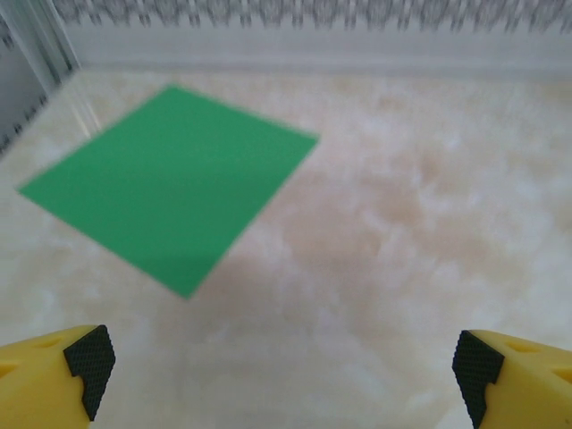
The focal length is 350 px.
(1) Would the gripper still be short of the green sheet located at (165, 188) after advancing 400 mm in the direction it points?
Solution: no
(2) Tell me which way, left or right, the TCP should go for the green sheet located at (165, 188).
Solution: left
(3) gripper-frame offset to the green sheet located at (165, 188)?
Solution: left: 97 mm, down: 34 mm, forward: 203 mm
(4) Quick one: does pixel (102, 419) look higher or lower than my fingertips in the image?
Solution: lower
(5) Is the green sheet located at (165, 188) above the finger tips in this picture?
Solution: yes
